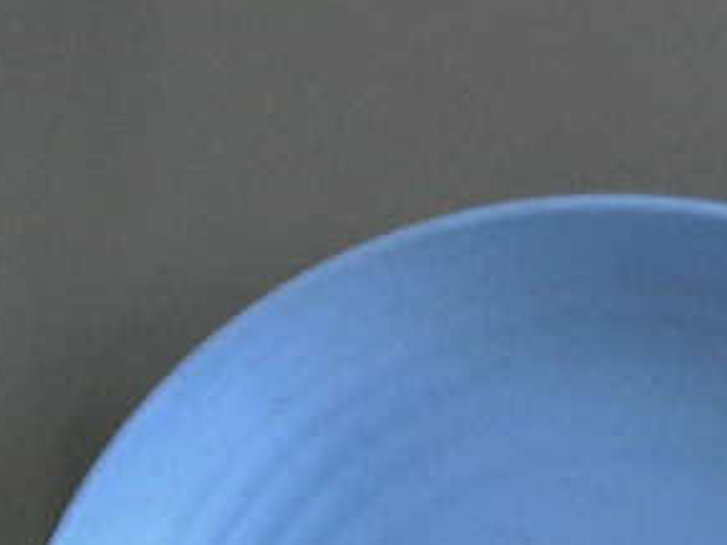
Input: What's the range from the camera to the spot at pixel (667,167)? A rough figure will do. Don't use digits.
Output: twenty-three centimetres
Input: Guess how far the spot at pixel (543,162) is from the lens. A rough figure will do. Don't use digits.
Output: twenty-four centimetres
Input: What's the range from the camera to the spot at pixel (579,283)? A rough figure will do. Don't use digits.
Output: twenty-two centimetres
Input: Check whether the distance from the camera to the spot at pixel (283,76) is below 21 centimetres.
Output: no
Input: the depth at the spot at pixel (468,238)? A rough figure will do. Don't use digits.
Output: twenty-two centimetres
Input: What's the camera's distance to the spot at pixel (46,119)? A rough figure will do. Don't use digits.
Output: twenty-eight centimetres
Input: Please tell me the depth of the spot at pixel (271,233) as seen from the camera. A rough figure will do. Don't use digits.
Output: twenty-six centimetres
